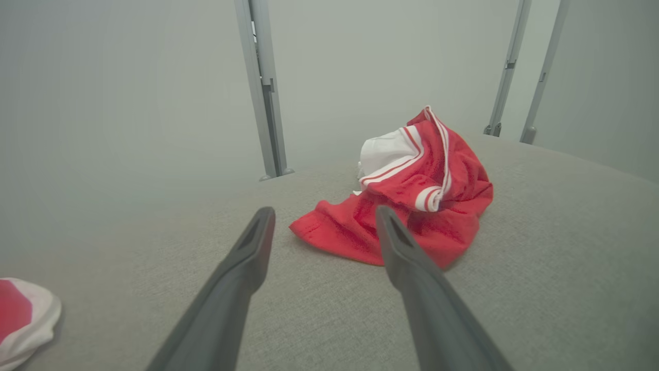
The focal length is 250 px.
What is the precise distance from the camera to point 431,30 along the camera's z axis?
786 millimetres

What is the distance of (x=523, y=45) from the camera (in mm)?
970

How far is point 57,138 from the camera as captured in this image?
0.50 m

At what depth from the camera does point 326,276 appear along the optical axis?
234mm

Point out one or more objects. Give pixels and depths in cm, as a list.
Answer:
- garment [411,205]: 22.0 cm

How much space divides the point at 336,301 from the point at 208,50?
605 mm

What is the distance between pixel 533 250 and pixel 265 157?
0.64 meters

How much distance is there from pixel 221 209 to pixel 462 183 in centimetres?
30.8

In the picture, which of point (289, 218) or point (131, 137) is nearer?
point (289, 218)

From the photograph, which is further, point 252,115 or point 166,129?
point 252,115

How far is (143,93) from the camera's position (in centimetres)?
53.5

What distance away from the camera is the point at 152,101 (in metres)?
0.55

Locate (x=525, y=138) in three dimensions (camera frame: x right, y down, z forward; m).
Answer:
(0.841, -0.246, 1.052)

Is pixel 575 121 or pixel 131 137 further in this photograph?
pixel 575 121

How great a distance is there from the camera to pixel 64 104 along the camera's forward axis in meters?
0.48

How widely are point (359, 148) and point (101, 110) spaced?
68.3 centimetres

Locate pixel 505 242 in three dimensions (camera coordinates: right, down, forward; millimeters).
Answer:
(188, 49, 264)

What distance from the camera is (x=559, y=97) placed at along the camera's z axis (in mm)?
916
